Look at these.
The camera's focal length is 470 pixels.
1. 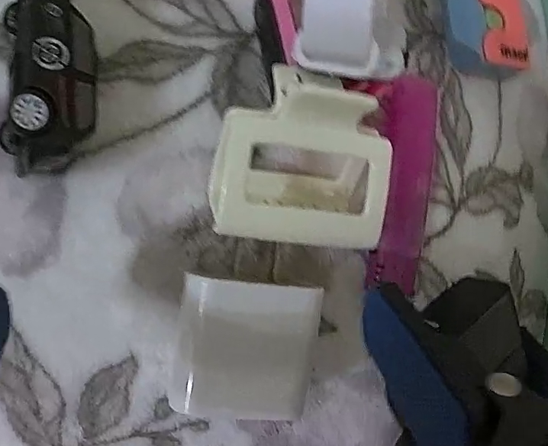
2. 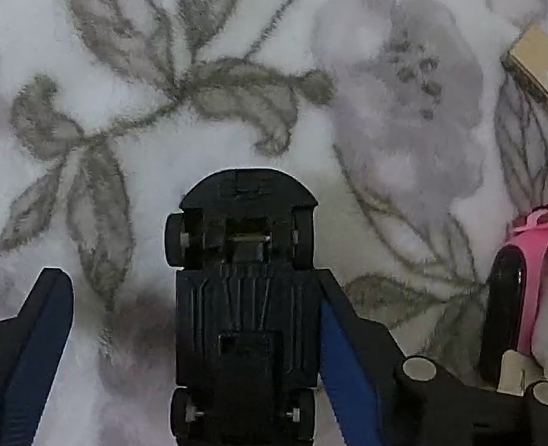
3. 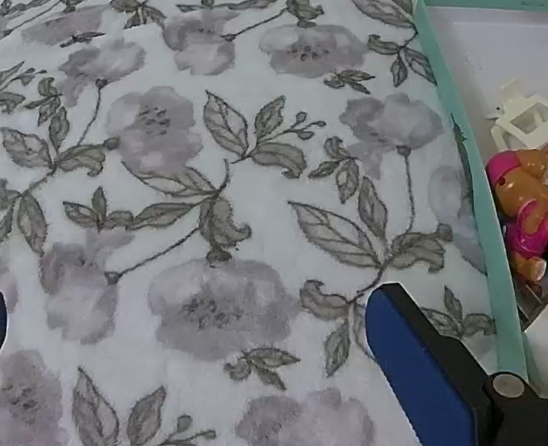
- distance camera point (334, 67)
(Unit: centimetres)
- 32.1 cm
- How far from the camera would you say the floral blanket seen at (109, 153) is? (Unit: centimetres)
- 29.1 cm
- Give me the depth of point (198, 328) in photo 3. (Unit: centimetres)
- 24.5 cm
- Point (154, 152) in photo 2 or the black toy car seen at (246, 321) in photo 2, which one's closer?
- the black toy car seen at (246, 321) in photo 2
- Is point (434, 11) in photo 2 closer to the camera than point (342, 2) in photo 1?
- no
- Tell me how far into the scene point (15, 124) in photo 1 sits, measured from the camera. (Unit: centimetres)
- 11.0 cm
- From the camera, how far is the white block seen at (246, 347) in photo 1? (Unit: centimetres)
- 13.4 cm
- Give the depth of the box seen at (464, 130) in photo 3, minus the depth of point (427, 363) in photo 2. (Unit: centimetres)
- 18.5 cm
